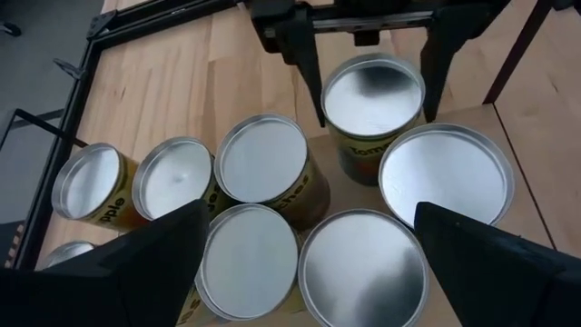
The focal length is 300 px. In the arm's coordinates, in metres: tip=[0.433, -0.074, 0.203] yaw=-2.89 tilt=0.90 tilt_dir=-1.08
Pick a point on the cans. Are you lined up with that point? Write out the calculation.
Cans: at (263, 163)
Where the gripper would land if lowered vertically: (343, 254)
Error right in the image ~ -0.048 m
Error up in the image ~ 0.063 m
Image right, in the arm's axes = (cos(yaw), sin(yaw)) = (cos(-2.89), sin(-2.89)) = (-0.969, -0.249)
Image up, in the arm's axes = (-sin(yaw), cos(yaw)) = (0.249, -0.969)
Move = error right * image right + error up * image up = -0.048 * (-0.969, -0.249) + 0.063 * (0.249, -0.969) = (0.062, -0.049) m
New position = tip + move = (0.433, -0.074) + (0.062, -0.049) = (0.495, -0.123) m
Distance to move = sqrt(0.062**2 + (-0.049)**2) = 0.079 m
Lined up (within 0.02 m)? 0.079 >= 0.02, so no
